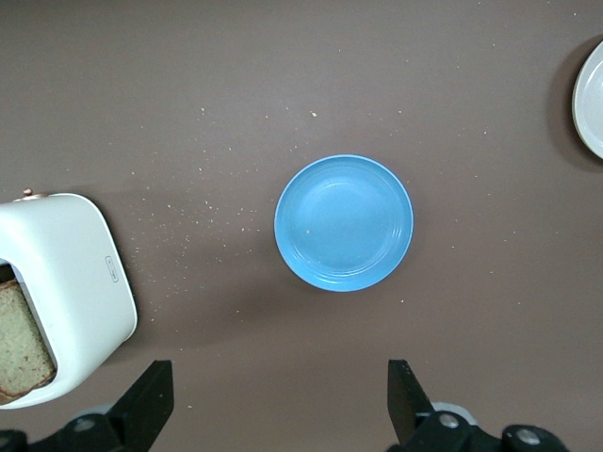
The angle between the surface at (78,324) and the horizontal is 80 degrees.
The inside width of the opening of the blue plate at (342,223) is 0.19 m.
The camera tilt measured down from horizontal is 80 degrees.
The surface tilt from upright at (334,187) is 87 degrees.
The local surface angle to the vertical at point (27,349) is 1 degree.
